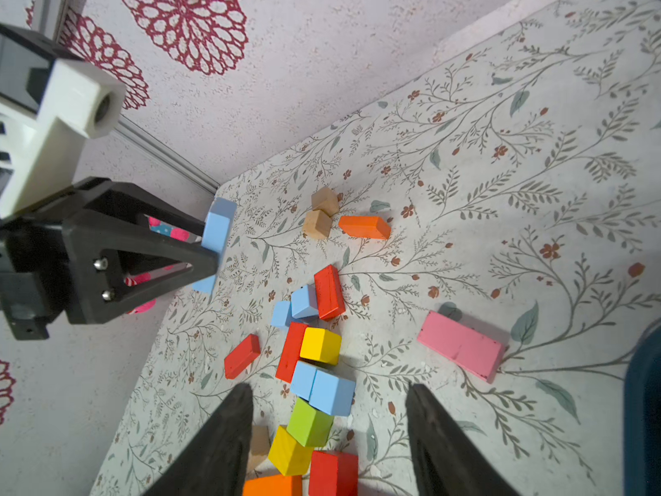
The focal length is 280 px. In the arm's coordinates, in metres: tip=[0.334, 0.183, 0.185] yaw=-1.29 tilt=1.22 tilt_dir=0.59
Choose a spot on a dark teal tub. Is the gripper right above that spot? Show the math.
Dark teal tub: pixel (650, 377)
Where the gripper would land: (483, 437)
Gap right in the image ≈ 0.092 m
Gap up in the image ≈ 0.014 m
Image right, in the arm's axes = (cos(yaw), sin(yaw)) = (cos(-1.29), sin(-1.29)) = (0.277, -0.961)
Image up, in the arm's axes = (-sin(yaw), cos(yaw)) = (0.961, 0.277)
Move = gap right × image right + gap up × image up = 0.092 × (0.277, -0.961) + 0.014 × (0.961, 0.277) = (0.039, -0.085) m
Target = tip + move = (0.334, 0.183) + (0.039, -0.085) = (0.373, 0.098) m
Distance to move = √(0.039² + (-0.085)²) = 0.094 m
Lined up (within 0.02 m)? 0.094 ≥ 0.02, so no
